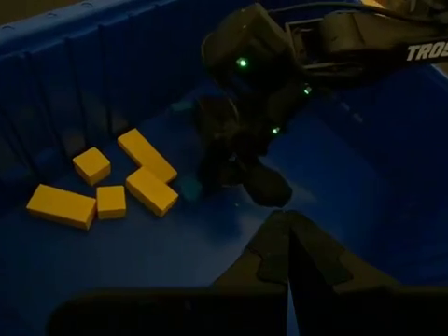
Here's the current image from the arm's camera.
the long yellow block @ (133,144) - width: 3.0 cm
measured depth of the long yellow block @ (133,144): 39.6 cm
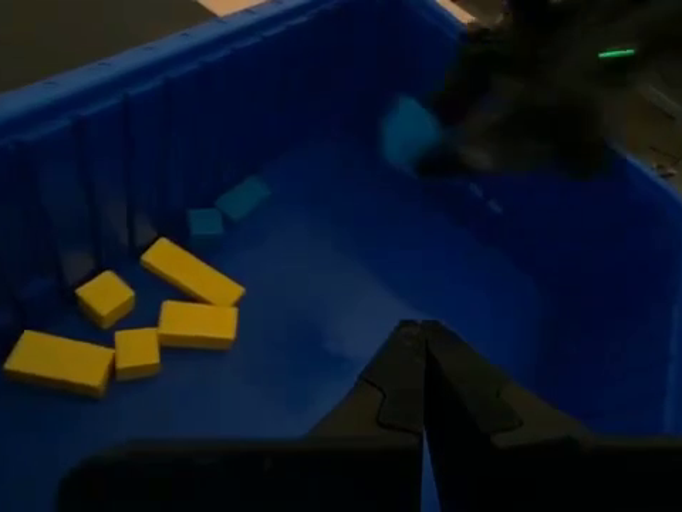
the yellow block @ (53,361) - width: 3.3 cm
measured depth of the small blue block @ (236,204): 46.6 cm
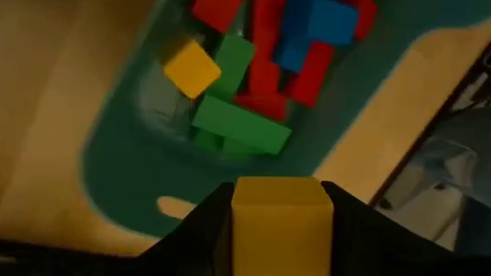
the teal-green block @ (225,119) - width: 2.7 cm
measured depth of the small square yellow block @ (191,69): 17.3 cm
